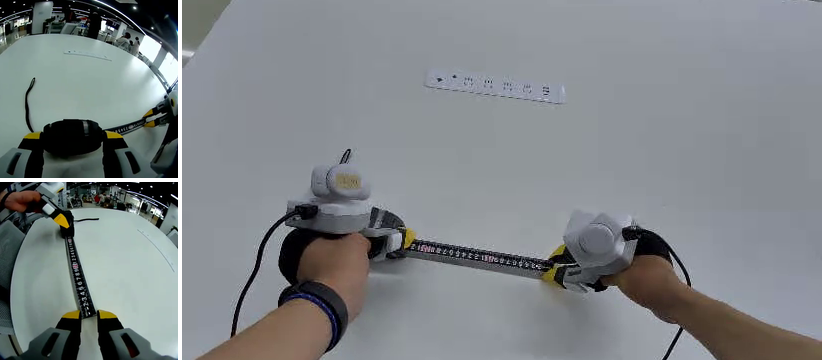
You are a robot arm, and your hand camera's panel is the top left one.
Compute the depth of the black tape measure case at <72, 142> in camera coordinates. Measure in cm. Digits only.
Answer:
6.8
What's the range from the camera to the point at <30, 128>? Measure in cm. Digits only.
Answer:
11.0
What depth does the camera see the point at <107, 41> at? Measure in cm. Digits only.
Answer:
278.3
Estimate how far from the lens the point at <73, 60> is. Measure in cm. Digits only.
Answer:
32.8
Estimate the distance between the camera and the point at <60, 93>. Measure in cm. Digits only.
Answer:
19.9
For this image, determine the depth of the point at <74, 59>. Measure in cm. Digits only.
Answer:
33.9
Is it the point at <93, 97> or the point at <119, 54> that's farther from the camera?
Answer:
point at <119, 54>
Distance between the point at <119, 54> and the black tape measure case at <72, 142> please
Measure in cm. Digits only.
Answer:
82.3
